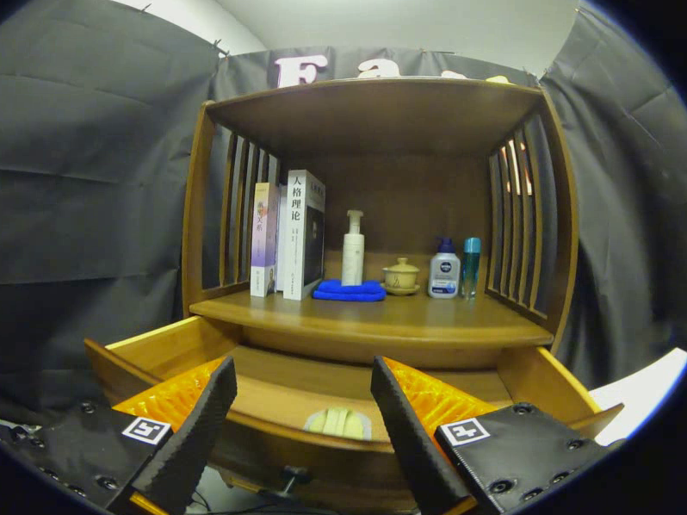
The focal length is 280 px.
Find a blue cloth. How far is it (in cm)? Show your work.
Pixel: (329, 291)
Opposite edges: (314, 291), (384, 291)
Size in pixels = 384 - 314 = 70 px
Physical size ≈ 12.7 cm
Depth = focal length × physical size / size in pixels = 280 × 12.7 / 70 = 50.8 cm
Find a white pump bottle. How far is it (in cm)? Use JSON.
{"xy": [352, 239], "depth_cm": 56.3}
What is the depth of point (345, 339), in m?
0.32
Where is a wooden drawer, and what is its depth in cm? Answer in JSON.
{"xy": [291, 386], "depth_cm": 35.1}
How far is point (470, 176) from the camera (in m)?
0.57
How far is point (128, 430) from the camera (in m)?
0.06
